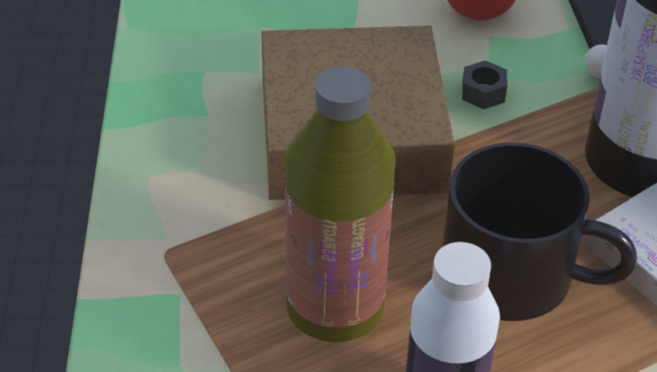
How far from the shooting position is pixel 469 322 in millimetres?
710

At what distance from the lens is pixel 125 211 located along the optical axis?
912 mm

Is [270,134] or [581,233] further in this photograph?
[270,134]

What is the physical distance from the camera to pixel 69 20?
2.455 meters

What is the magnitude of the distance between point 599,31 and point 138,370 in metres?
0.464

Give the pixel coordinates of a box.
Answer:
(393,97)

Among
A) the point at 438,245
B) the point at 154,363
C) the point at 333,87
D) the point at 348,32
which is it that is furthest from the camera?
the point at 348,32

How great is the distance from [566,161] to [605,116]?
7.9 cm

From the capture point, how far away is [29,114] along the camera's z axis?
7.467ft

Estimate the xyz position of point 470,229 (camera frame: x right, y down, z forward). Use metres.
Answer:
(0.086, 0.026, 0.809)

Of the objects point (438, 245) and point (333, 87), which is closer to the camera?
point (333, 87)

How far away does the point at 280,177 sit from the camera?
0.904 meters

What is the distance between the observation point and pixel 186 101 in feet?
3.253

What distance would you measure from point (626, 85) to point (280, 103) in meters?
0.233

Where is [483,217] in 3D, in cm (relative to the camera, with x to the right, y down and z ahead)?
(10.5, 2.1, 90.0)

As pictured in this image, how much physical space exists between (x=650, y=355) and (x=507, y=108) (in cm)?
23.8

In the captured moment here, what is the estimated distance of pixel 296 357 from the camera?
82.6cm

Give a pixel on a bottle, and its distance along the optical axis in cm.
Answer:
(454, 315), 70.8 cm

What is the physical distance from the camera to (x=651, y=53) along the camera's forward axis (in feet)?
2.763
